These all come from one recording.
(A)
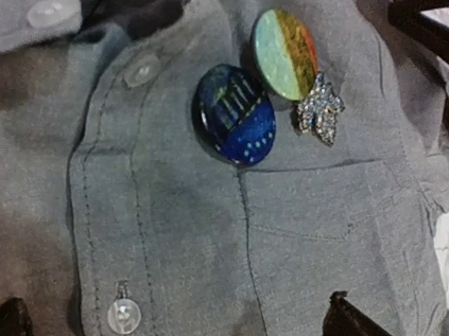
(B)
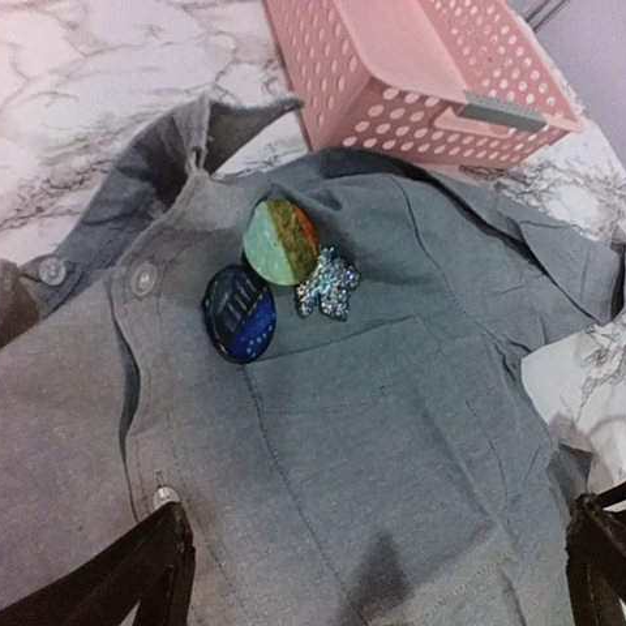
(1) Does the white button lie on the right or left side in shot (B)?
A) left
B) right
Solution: A)
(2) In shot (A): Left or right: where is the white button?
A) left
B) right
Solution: A)
